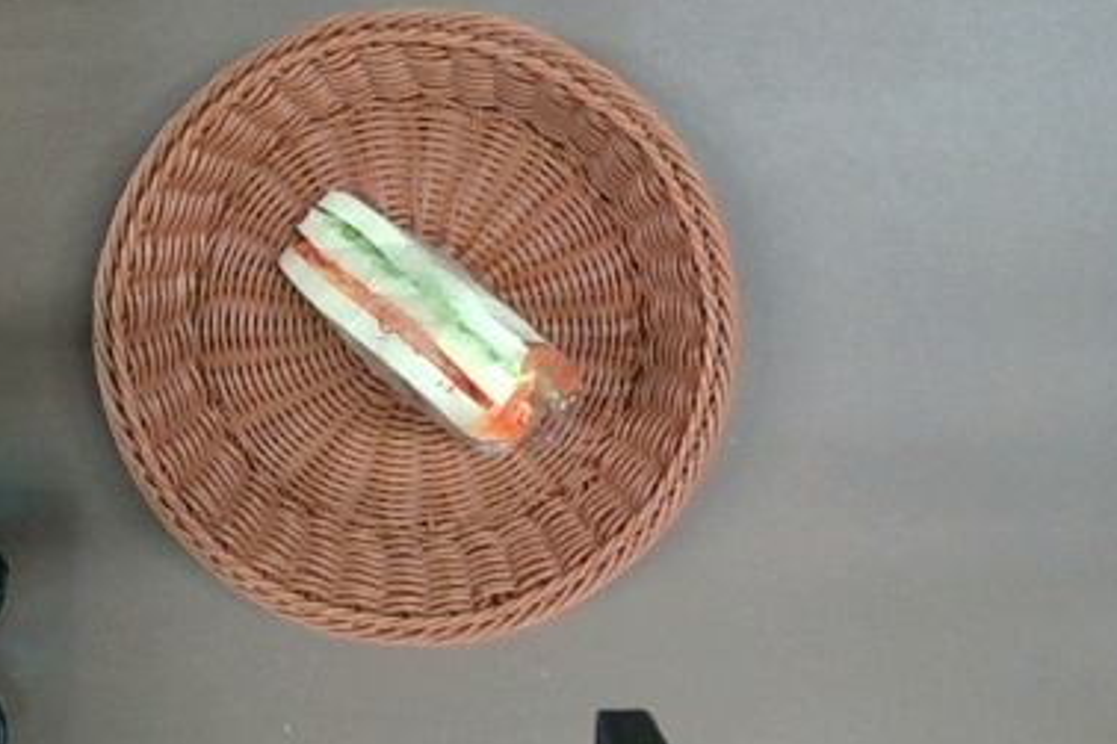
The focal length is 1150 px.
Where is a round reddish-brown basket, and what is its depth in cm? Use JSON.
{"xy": [187, 465], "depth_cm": 55.1}
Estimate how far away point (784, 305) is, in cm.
57.5
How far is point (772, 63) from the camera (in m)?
0.557
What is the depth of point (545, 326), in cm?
56.1
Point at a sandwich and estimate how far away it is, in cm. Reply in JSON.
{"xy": [432, 320], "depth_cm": 47.2}
